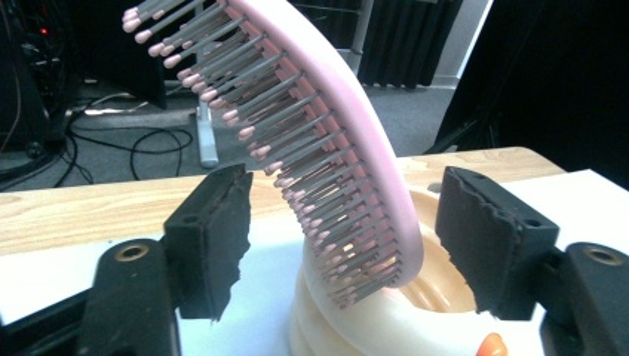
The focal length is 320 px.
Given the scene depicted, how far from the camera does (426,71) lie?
2372 mm

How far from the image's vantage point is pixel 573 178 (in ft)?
1.420

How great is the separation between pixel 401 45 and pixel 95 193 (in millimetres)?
2176

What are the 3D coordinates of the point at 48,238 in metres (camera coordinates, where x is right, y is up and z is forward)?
(-0.211, -0.047, 0.253)

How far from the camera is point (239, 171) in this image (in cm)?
9.6

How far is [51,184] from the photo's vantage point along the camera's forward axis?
111.7 cm

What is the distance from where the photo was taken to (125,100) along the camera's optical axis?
1658mm

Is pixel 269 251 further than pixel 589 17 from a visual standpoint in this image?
No

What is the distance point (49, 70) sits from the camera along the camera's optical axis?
1.233m

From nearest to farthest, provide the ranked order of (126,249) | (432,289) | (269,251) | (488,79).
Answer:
(126,249)
(432,289)
(269,251)
(488,79)

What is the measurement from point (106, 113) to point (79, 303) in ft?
5.867

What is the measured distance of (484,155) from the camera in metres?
0.495

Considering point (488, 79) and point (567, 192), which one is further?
point (488, 79)

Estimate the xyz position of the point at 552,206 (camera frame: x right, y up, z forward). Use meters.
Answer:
(0.276, -0.033, 0.370)

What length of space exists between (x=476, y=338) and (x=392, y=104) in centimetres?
217.1

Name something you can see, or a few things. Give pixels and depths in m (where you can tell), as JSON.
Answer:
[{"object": "hairbrush", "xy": [334, 97]}, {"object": "cup", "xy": [334, 328], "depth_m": 0.138}]

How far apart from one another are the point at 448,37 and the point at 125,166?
225.6 centimetres

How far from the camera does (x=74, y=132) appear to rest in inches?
54.26
